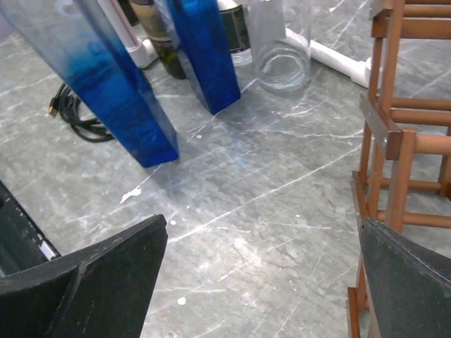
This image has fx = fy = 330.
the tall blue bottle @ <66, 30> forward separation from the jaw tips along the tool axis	21 centimeters
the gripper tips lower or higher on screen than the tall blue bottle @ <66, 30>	lower
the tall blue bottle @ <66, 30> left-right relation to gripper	left
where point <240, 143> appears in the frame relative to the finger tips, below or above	above
